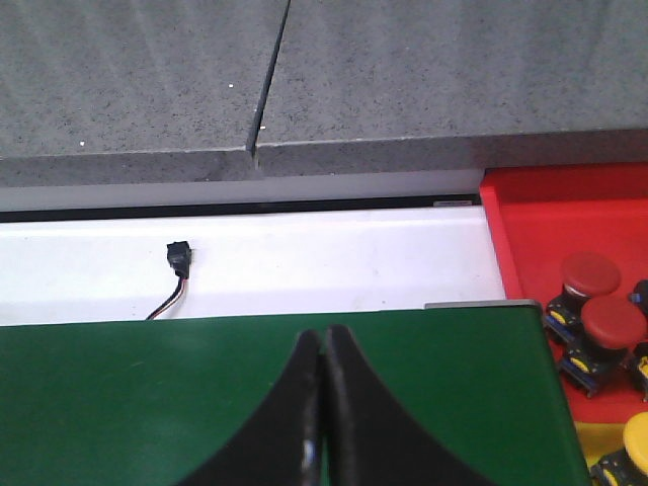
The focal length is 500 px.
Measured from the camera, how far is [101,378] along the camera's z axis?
0.342 meters

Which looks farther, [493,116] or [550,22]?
[550,22]

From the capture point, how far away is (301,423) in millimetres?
75

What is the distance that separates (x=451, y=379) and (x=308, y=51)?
40.3 centimetres

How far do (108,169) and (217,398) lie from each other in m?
0.271

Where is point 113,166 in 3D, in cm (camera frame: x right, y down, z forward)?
(-19.9, -6.2, 48.3)

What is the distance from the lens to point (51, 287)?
49.1 cm

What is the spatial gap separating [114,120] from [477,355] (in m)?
0.408

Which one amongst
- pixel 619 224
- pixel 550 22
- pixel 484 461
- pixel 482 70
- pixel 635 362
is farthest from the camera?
pixel 550 22

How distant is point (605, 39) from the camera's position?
0.518 m

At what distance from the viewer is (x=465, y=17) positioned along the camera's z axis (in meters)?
0.584

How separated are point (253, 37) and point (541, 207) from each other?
37.9cm

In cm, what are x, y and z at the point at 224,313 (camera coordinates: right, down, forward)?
(-8.7, 7.4, 44.9)

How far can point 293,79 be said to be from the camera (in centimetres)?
52.9

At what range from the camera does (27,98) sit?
0.556m

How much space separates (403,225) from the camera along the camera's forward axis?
0.499m

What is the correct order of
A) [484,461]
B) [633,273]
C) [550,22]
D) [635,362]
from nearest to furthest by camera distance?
[484,461] → [635,362] → [633,273] → [550,22]

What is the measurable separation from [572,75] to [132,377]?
0.466 meters

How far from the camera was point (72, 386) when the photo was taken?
1.115 feet

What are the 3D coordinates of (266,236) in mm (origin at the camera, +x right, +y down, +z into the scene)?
(-55, 5, 508)

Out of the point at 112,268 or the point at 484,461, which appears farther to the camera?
the point at 112,268

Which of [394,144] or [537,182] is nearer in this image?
[394,144]

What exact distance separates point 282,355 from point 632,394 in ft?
0.819
